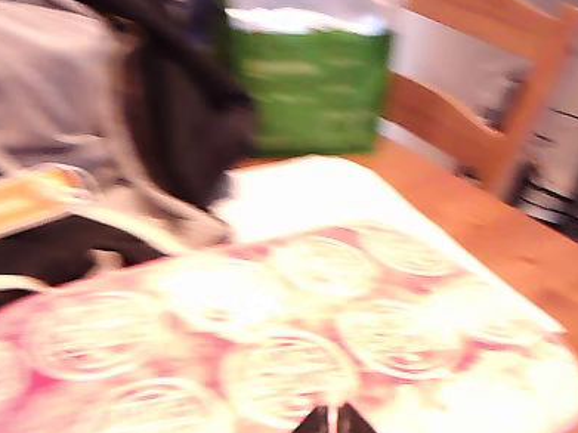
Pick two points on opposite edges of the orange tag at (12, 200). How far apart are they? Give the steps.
Physical span ≈ 4.0 cm
Edges: (5, 177), (21, 229)
Span in the image = √((21 - 5)² + (229 - 177)²) = 54 px
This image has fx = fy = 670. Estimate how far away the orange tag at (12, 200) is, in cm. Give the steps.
Distance = focal length × physical span / span in the image = 670 × 4.0 / 54 = 49.6 cm
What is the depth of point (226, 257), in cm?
35.0
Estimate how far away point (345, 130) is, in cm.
69.3
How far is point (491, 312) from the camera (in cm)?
35.1
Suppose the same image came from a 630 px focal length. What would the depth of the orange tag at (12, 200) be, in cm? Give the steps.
Distance = focal length × physical span / span in the image = 630 × 4.0 / 54 = 46.7 cm
